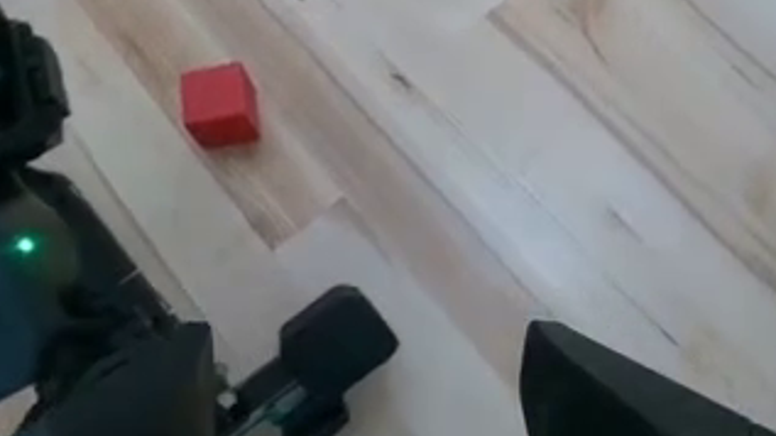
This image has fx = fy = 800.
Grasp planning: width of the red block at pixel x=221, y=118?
36 millimeters
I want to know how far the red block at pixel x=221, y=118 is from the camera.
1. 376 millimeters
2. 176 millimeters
1
